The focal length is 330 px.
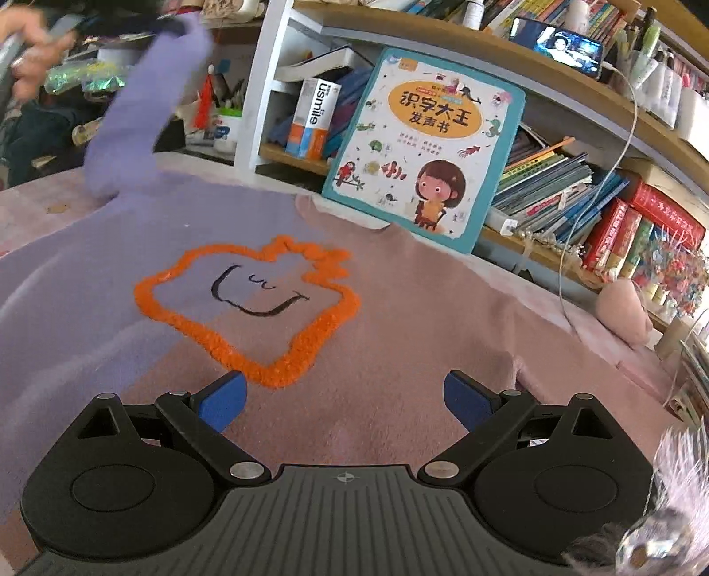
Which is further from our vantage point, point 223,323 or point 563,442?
point 223,323

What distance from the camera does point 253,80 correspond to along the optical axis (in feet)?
1.546

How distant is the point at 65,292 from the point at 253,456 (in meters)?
0.169

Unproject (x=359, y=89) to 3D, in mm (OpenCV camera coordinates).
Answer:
(29, -364, 505)

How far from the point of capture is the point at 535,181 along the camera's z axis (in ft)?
1.482

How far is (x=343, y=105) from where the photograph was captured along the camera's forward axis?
20.51 inches

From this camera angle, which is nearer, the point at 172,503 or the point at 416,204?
the point at 172,503

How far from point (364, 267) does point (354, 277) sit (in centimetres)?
2.4

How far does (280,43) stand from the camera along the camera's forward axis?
17.27 inches

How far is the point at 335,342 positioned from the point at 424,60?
1.554 feet

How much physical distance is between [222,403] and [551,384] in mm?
239

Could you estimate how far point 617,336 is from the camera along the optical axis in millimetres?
360

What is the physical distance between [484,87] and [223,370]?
1.668ft

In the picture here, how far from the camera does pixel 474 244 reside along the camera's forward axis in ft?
1.447

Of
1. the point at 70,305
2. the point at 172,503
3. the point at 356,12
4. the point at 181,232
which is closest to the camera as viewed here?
the point at 172,503

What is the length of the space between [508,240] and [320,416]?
1.357 feet

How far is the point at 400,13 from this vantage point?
35.9 cm

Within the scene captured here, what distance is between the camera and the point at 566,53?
299mm

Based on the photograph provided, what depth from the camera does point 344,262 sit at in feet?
0.993

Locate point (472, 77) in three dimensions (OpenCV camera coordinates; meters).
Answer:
(0.199, -0.334, 0.400)

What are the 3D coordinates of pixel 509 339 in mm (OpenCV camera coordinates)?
(145, 38, 261)

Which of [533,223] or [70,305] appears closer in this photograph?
[70,305]

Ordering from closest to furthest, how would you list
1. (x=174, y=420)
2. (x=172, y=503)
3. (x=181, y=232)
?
(x=172, y=503) → (x=174, y=420) → (x=181, y=232)
